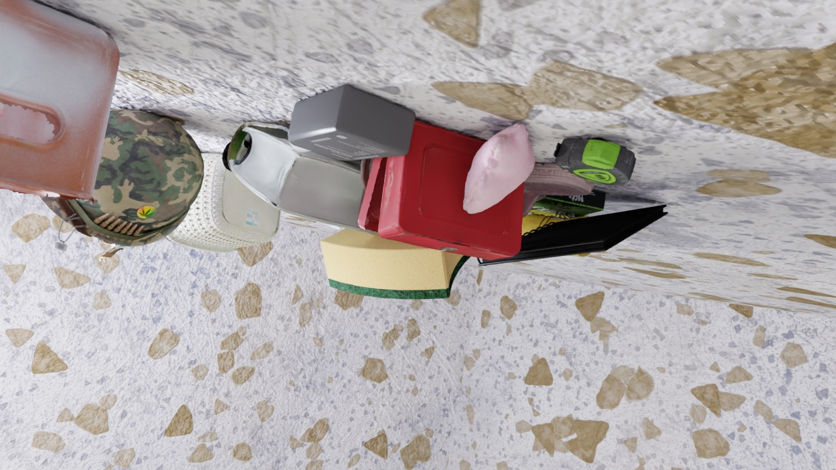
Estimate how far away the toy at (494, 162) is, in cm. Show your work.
Edge pixels: (462, 207), (533, 150)
Real size ≈ 9.0 cm
Size in pixels = √((533 - 462)² + (207 - 150)²) = 91 px
Focal length ≈ 600 px
Depth = focal length · real size / size in pixels = 600 · 9.0 / 91 = 59.3 cm
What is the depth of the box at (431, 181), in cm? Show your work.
Edge pixels: (369, 174), (522, 209)
Real size ≈ 17.3 cm
Size in pixels = √((522 - 369)² + (209 - 174)²) = 157 px
Depth = focal length · real size / size in pixels = 600 · 17.3 / 157 = 66.1 cm
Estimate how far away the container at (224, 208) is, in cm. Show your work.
Edge pixels: (221, 154), (182, 244)
Real size ≈ 18.8 cm
Size in pixels = √((221 - 182)² + (244 - 154)²) = 98 px
Depth = focal length · real size / size in pixels = 600 · 18.8 / 98 = 115.1 cm
